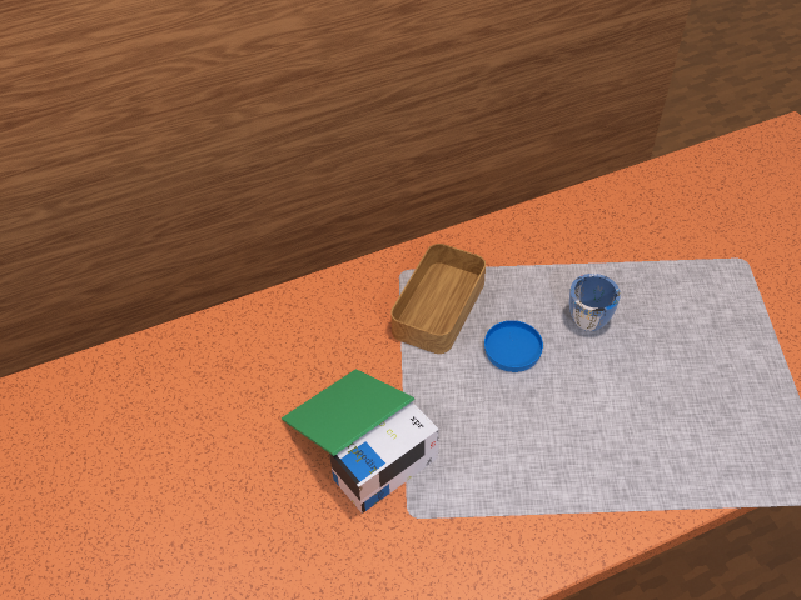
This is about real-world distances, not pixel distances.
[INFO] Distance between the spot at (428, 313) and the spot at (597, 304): 210 mm
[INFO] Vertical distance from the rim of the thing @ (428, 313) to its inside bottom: 35 mm
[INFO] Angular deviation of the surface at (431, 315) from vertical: 90 deg
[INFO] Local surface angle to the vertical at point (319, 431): 58 deg
